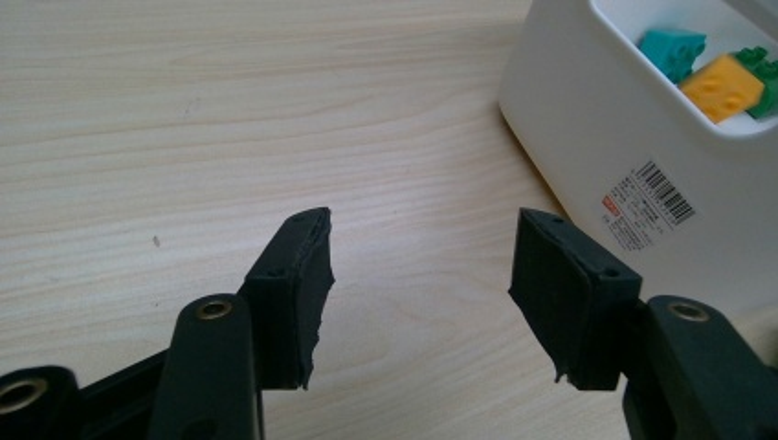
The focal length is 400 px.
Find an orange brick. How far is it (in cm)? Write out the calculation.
Location: (722, 87)
Endpoints: (703, 68), (744, 109)
Size in pixels = √((744 − 703)² + (109 − 68)²) = 58 px
Physical size ≈ 3.3 cm
Distance = focal length × physical size ÷ size in pixels = 400 × 3.3 ÷ 58 = 22.8 cm
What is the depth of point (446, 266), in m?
0.184
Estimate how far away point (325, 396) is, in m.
0.148
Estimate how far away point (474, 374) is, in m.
0.160
